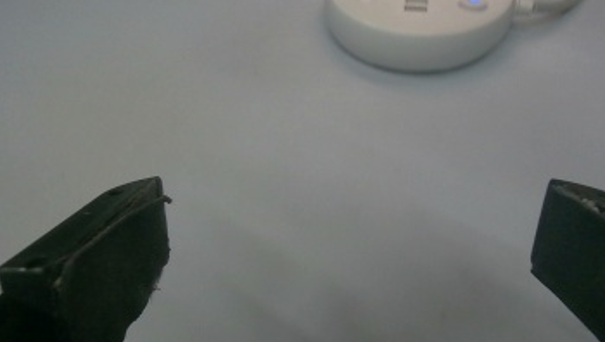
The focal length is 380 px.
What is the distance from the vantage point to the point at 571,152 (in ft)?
0.60

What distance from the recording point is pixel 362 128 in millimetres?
204

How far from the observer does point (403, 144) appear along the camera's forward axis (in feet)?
0.64

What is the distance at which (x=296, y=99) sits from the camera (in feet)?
0.73

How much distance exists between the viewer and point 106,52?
26.6cm

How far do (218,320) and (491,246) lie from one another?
4.61 inches

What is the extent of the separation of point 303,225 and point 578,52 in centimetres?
20.6

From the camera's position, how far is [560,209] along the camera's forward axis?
0.08 metres

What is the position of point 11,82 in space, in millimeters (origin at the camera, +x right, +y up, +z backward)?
(-194, 59, -253)

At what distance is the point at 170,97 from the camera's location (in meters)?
0.23

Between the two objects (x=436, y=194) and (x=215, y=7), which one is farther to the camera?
(x=215, y=7)

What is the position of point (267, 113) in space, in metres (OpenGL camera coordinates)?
(-0.020, 0.033, -0.217)

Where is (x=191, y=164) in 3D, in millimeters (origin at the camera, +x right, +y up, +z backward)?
(-58, 3, -198)

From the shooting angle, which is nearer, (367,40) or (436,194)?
(436,194)

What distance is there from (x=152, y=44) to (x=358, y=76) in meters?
0.15

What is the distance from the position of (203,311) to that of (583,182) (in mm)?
181

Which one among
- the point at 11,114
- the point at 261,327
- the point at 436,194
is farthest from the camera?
the point at 11,114

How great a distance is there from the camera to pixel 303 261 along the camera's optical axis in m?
0.16

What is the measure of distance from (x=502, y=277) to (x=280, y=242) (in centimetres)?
9.3

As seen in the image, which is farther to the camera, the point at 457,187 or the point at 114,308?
the point at 457,187

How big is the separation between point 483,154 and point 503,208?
32 mm

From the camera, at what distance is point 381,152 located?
0.633 ft

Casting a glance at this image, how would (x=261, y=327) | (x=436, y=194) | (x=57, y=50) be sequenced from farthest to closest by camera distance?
(x=57, y=50), (x=436, y=194), (x=261, y=327)
